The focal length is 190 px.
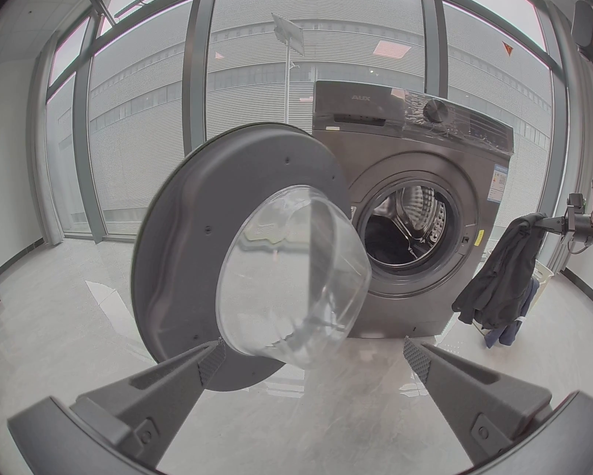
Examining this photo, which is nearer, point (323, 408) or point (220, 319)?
point (220, 319)

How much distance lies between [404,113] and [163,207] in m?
0.496

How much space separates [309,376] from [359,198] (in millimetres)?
593

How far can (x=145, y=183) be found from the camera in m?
1.254

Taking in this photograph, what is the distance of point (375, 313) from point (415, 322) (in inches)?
7.24

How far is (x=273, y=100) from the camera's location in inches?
40.65

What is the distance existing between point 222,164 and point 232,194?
0.031 m

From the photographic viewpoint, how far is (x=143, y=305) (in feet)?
0.490

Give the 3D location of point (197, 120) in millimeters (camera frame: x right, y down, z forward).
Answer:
(-640, -748, 1046)

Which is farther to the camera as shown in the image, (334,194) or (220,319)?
(334,194)

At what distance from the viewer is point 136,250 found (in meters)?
0.142

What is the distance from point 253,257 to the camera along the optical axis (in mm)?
215

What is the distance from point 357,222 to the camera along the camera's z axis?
50.2 cm

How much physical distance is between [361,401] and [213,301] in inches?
23.38

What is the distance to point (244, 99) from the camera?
104.4 cm

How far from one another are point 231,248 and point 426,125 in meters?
0.495

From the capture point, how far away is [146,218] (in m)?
0.145

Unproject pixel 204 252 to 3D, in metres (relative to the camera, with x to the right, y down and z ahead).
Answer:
(-0.089, 0.014, 0.175)

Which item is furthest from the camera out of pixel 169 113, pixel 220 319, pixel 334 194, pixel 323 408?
pixel 169 113

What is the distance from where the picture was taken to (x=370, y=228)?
0.795 metres

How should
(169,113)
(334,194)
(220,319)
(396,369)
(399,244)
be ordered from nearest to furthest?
(220,319), (334,194), (396,369), (399,244), (169,113)

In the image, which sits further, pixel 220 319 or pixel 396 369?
pixel 396 369

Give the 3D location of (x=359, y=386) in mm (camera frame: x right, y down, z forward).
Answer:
(203, 494, 506)
